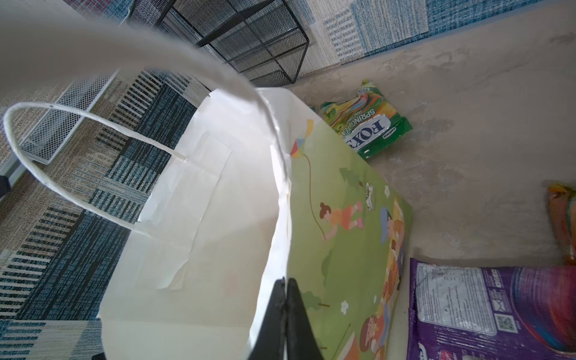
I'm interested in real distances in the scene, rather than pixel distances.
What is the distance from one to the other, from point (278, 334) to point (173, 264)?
0.18 meters

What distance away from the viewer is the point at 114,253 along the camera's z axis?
600 millimetres

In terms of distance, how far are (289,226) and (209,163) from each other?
0.15 m

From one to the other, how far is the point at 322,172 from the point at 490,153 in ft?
0.87

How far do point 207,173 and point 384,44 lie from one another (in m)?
0.49

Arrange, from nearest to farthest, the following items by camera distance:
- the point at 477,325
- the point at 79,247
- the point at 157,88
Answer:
the point at 477,325 → the point at 79,247 → the point at 157,88

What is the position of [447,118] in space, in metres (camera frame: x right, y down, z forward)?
(0.248, -0.084, 0.308)

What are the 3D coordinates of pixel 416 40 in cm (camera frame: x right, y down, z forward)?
(28.3, -27.5, 43.2)

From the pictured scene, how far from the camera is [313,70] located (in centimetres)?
60.2

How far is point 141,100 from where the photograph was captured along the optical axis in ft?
2.02

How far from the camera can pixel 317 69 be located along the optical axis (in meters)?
0.59

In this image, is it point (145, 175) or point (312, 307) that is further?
point (145, 175)

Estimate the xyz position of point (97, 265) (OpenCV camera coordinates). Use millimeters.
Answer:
(-533, 235, 574)

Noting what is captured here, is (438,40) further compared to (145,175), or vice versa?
(145,175)

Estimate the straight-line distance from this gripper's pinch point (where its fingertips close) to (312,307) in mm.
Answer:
37

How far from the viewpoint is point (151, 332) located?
18.5 cm

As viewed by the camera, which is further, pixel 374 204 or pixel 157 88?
pixel 157 88

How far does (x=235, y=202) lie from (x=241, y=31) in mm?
532

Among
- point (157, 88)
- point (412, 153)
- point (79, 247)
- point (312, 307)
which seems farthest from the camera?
point (157, 88)

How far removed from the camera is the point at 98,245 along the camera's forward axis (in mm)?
574

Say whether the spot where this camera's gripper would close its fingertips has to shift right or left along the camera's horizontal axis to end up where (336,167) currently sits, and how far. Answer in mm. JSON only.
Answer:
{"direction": "right", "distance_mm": 42}

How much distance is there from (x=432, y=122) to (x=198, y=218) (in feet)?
1.19

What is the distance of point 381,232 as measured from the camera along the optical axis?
21.1 cm

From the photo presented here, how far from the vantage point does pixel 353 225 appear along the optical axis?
17.2 centimetres

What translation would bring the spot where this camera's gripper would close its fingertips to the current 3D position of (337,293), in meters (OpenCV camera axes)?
(0.040, 0.029, 0.053)

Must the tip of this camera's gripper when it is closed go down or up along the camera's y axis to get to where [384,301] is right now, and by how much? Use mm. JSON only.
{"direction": "down", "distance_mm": 72}

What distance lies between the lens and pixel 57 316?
1.722 feet
